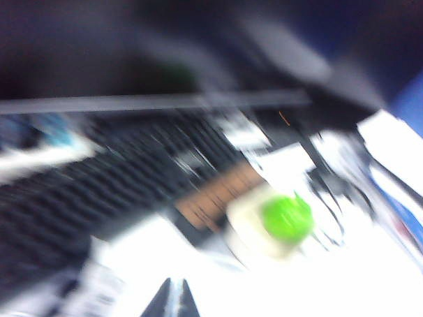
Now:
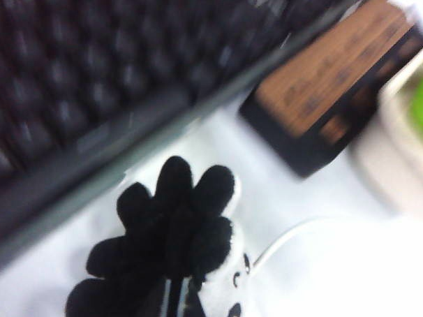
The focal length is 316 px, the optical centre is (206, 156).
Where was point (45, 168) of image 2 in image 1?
[84, 229]
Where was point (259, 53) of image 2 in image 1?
[175, 189]
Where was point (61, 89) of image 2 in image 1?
[93, 201]
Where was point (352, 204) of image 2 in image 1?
[221, 262]
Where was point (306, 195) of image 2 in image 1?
[197, 256]
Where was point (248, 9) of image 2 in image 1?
[172, 170]
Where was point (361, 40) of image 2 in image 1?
[228, 184]
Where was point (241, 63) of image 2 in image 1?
[167, 192]
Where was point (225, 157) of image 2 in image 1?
[158, 235]
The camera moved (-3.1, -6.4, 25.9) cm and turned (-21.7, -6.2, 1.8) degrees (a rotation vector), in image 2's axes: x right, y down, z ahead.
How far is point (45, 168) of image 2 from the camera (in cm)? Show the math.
Same point in image 1: (84, 229)
Lens distortion: small
With the camera's turn undone = (84, 229) rotated by (21.7, 6.2, -1.8) degrees = (124, 110)
Shift in x = 124 - 45 = 79 px
Pixels from centre = 124 - 206 = -82 px
Depth = (focal length * move right - pixels from centre * move ahead) / shift = (316 * (-3.1) - (-82) * 25.9) / 79 = (-979.6 - (-2123.8)) / 79 = 1144.2 / 79 = 14.5 cm
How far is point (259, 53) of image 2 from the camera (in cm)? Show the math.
Same point in image 1: (175, 189)
Lens distortion: small
With the camera's turn undone = (175, 189) rotated by (21.7, 6.2, -1.8) degrees = (208, 67)
Shift in x = 208 - 259 = -51 px
Pixels from centre = 208 - 206 = 2 px
Depth = (focal length * move right - pixels from centre * move ahead) / shift = (316 * (-3.1) - 2 * 25.9) / (-51) = (-979.6 - 51.8) / (-51) = -1031.4 / (-51) = 20.2 cm
